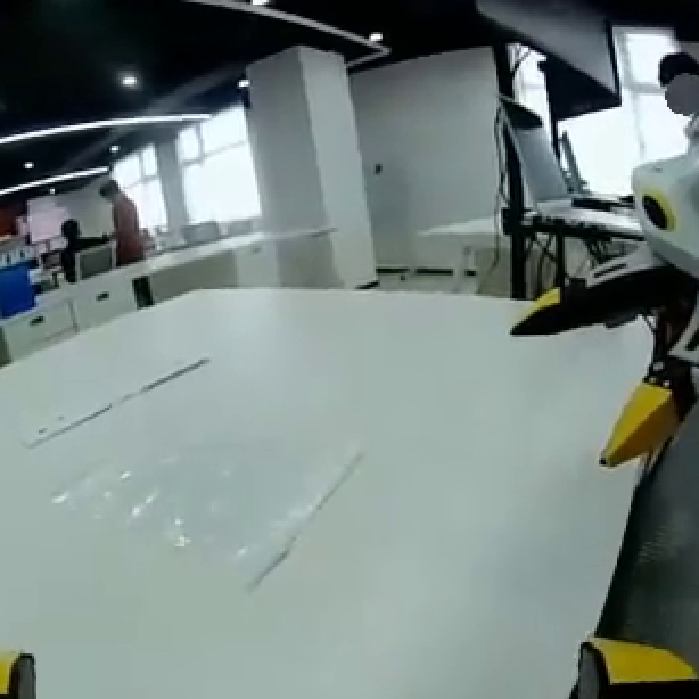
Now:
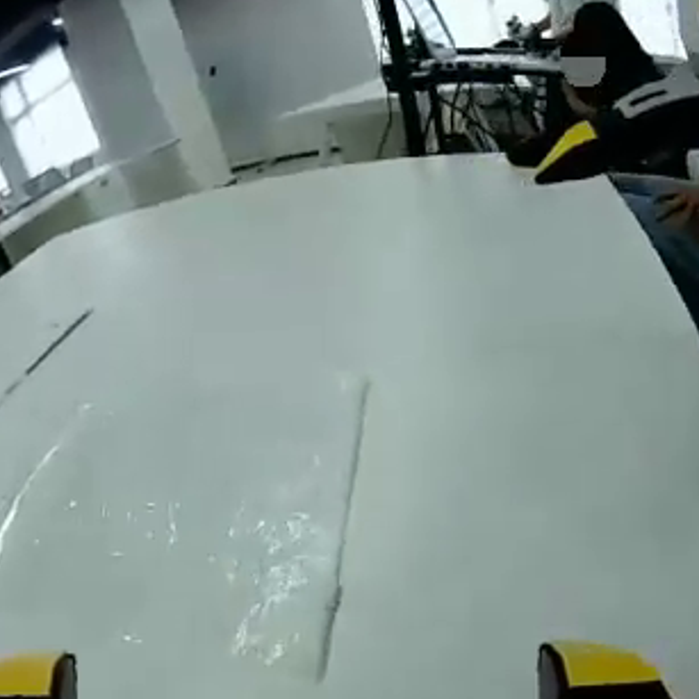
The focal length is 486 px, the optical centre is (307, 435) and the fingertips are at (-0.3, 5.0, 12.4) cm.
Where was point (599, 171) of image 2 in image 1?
[566, 328]
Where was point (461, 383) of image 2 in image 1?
[422, 470]
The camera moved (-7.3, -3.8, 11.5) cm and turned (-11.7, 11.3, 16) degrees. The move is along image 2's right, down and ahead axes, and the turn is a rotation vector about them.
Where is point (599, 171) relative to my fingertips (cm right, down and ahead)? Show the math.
In image 1: (566, 328)
Lens distortion: too large to triangulate
Depth by eye ~ 20.3 cm
Right of the camera ~ 16.2 cm
Down from the camera ~ -14.6 cm
Offset = (right, down, depth) - fingertips = (16.2, -14.6, 20.3) - (-0.3, 5.0, 12.4) = (16.5, -19.6, 7.9) cm
Would the fingertips close on that exact spot? no
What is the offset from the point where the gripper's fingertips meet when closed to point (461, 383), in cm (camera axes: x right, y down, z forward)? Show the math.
In image 1: (422, 470)
Lens distortion: small
Without the rotation = (422, 470) rotated by (11.7, -11.3, -16) degrees = (317, 352)
Parallax in x = 317 - 461 = -144 px
Pixels from centre = 317 - 307 = 10 px
Depth = (focal length * move right - pixels from centre * move ahead) / parallax = (486 * (-7.3) - 10 * 11.5) / (-144) = (-3547.8 - 115) / (-144) = -3662.8 / (-144) = 25.4 cm
Right of the camera ~ 8.4 cm
Down from the camera ~ -2.8 cm
Offset = (right, down, depth) - fingertips = (8.4, -2.8, 25.4) - (-0.3, 5.0, 12.4) = (8.7, -7.8, 13.0) cm
Would the fingertips close on that exact spot? no
